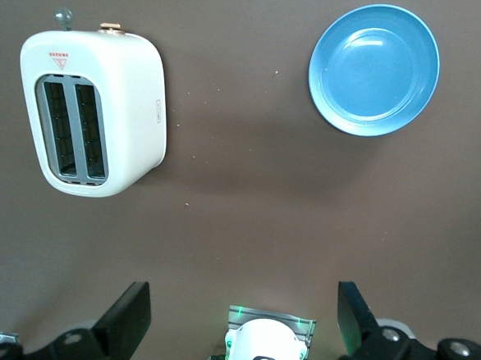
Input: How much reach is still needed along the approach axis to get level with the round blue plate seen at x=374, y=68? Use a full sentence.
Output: Ignoring sideways offset, the round blue plate is ahead of the fingertips along the tool axis by 361 mm.
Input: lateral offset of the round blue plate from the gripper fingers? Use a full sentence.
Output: The lateral shift required before the jaws line up with the round blue plate is 184 mm right.
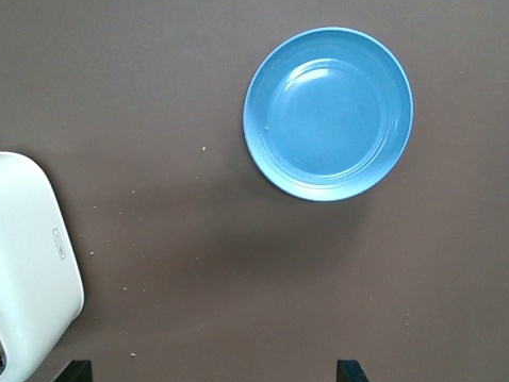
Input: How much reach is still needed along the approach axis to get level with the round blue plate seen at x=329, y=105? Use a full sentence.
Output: Ignoring sideways offset, the round blue plate is ahead of the fingertips along the tool axis by 343 mm.
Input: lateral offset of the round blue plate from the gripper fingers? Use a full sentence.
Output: The lateral shift required before the jaws line up with the round blue plate is 114 mm right.
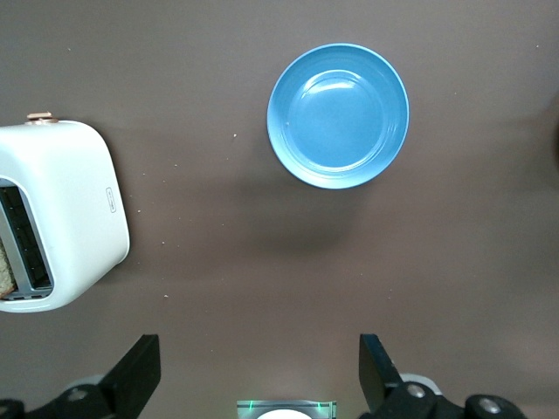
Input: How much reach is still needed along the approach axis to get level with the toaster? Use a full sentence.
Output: Ignoring sideways offset, the toaster is ahead of the fingertips along the tool axis by 233 mm.
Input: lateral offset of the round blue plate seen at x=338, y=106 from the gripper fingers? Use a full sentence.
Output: The lateral shift required before the jaws line up with the round blue plate is 90 mm right.
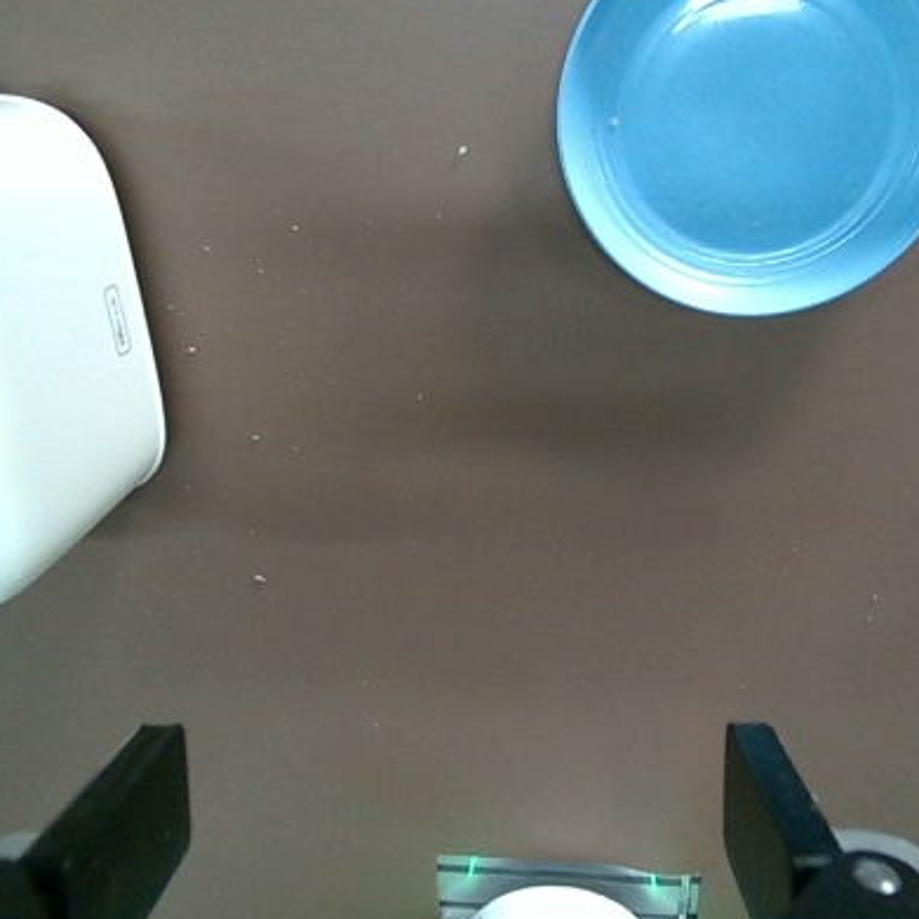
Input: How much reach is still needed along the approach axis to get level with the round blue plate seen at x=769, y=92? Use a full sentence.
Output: Ignoring sideways offset, the round blue plate is ahead of the fingertips along the tool axis by 305 mm.
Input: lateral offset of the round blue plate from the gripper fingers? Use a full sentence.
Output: The lateral shift required before the jaws line up with the round blue plate is 135 mm right.
